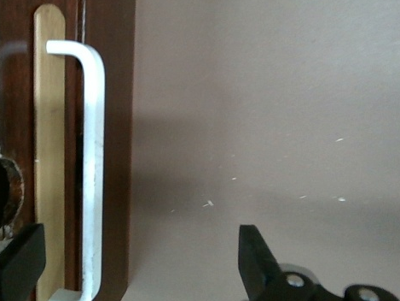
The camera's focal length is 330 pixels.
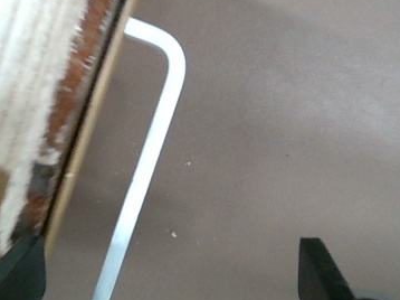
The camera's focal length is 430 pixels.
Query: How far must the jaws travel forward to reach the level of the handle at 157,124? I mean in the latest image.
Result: 167 mm more.
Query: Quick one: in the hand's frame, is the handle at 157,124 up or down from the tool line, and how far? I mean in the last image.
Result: Should be 26 mm up.
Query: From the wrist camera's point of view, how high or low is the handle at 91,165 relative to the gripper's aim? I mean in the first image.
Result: Moving 31 mm up aligns it.
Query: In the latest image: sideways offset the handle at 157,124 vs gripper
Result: Around 22 mm to the left.
